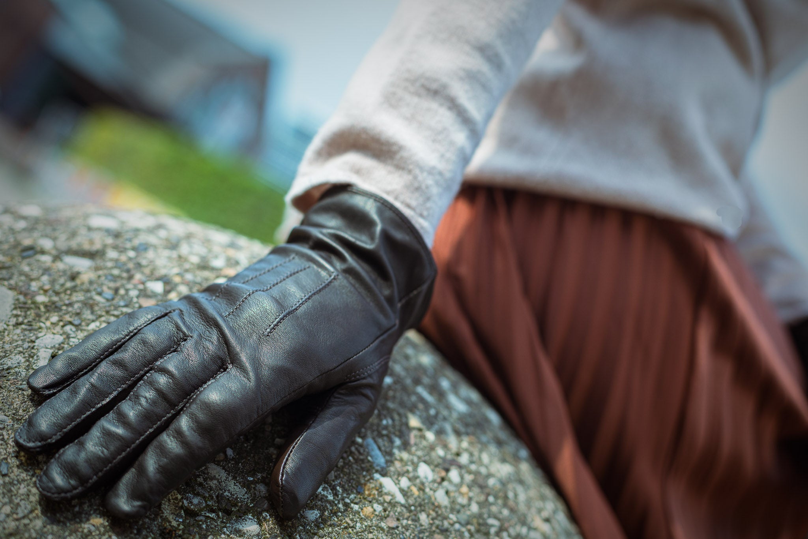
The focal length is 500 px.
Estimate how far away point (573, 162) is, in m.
0.357
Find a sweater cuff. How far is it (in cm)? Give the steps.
Pixel: (322, 184)
Endpoints: (292, 183), (434, 226)
Span in pixels = √((434 − 292)² + (226 − 183)²) = 148 px
True span ≈ 8.7 cm
Distance = focal length × true span / span in pixels = 500 × 8.7 / 148 = 29.4 cm
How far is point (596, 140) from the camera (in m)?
0.360
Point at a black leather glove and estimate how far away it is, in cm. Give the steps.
Pixel: (238, 364)
Endpoints: (38, 481), (429, 258)
Span in pixels = √((429 − 38)² + (481 − 258)²) = 450 px
True span ≈ 20.3 cm
Distance = focal length × true span / span in pixels = 500 × 20.3 / 450 = 22.6 cm
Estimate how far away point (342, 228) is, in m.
0.276
